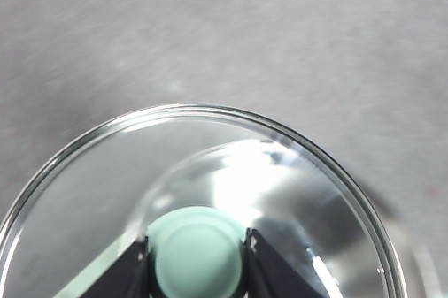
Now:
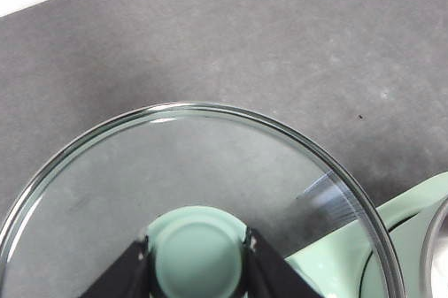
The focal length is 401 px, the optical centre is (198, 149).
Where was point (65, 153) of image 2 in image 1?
moved
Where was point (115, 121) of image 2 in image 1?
moved
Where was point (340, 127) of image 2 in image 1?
hidden
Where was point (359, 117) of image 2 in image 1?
hidden
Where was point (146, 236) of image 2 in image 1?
on the gripper
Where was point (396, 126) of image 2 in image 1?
hidden
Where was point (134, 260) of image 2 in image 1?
on the gripper
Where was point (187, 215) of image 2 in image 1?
moved
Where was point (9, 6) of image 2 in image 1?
out of view
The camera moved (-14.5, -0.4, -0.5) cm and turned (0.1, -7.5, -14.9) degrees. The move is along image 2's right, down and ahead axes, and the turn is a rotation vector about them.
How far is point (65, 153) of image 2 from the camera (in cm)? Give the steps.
Same point in image 1: it moved, so can't triangulate
Depth by eye: about 16.0 cm
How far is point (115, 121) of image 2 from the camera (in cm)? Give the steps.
Same point in image 1: it moved, so can't triangulate
Depth by eye: about 17.0 cm
